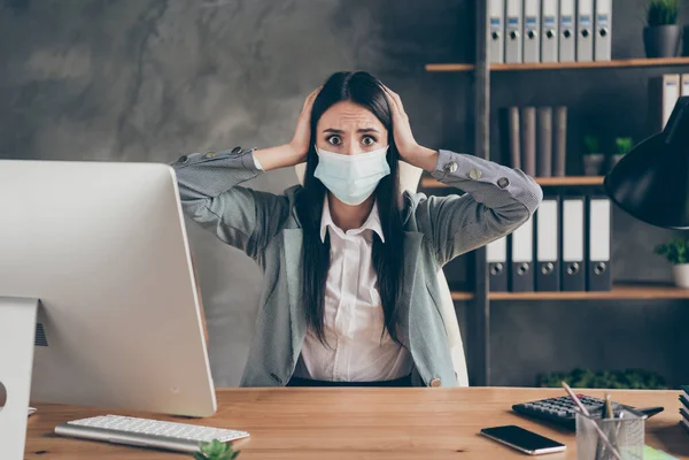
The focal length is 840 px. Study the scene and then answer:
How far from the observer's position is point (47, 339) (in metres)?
1.12

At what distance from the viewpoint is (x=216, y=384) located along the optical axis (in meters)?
3.40

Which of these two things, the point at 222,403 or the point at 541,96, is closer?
the point at 222,403

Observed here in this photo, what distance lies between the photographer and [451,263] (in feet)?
10.7

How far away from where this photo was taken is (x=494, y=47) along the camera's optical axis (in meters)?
2.91

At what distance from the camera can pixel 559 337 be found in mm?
3312

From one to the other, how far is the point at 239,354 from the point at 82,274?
7.94 feet

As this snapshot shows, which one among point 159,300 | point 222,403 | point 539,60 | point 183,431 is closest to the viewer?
point 159,300

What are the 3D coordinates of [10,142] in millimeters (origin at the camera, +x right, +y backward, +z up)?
(-1348, -3375, 355)

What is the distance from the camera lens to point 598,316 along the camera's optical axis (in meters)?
3.30

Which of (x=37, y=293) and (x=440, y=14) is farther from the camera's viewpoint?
(x=440, y=14)

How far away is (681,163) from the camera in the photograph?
3.80 ft

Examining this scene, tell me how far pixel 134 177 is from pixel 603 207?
7.37 feet

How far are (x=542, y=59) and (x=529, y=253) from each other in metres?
0.68

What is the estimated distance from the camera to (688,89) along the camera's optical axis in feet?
9.53

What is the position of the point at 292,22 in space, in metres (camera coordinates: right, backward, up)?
(-0.21, -3.28, 0.81)

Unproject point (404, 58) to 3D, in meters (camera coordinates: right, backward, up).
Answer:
(0.23, -3.24, 0.67)

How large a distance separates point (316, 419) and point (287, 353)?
1.84 feet

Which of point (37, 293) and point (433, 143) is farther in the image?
point (433, 143)

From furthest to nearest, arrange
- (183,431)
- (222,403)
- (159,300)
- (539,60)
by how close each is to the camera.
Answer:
(539,60) → (222,403) → (183,431) → (159,300)

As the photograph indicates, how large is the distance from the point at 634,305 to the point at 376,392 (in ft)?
6.80

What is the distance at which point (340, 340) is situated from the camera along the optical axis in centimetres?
195

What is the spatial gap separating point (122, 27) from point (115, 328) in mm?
2494
